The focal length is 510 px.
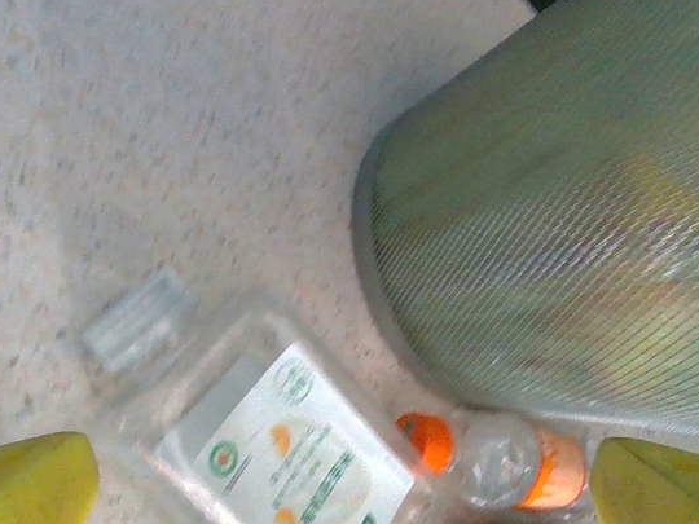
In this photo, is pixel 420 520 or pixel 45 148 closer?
pixel 45 148

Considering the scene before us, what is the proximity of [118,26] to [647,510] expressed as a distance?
0.265m

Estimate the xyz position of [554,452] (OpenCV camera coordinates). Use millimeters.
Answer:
(114, 106, 278)

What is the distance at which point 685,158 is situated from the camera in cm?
15.6

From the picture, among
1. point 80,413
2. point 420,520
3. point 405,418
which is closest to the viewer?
point 80,413

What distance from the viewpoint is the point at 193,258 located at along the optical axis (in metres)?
0.234

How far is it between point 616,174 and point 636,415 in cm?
11.0

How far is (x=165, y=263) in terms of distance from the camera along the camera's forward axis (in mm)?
225

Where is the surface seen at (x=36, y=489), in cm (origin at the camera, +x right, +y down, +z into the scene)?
(-4.9, 3.6, 7.6)

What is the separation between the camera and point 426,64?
0.372 meters

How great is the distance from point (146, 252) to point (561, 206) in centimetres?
17.2

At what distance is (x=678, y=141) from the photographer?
0.158 meters

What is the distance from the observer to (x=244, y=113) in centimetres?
26.7

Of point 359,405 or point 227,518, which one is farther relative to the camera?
point 359,405

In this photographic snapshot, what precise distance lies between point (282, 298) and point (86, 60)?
0.142 metres

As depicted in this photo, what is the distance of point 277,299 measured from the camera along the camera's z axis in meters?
0.257

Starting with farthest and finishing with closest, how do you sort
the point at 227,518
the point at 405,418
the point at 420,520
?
the point at 405,418, the point at 420,520, the point at 227,518

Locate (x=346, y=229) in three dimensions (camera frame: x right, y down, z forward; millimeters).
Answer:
(-2, -19, 294)

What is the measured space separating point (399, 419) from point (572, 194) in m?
0.146

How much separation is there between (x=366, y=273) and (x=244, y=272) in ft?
0.234

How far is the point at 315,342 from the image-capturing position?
0.206 meters

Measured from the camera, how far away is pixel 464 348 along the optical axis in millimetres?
249
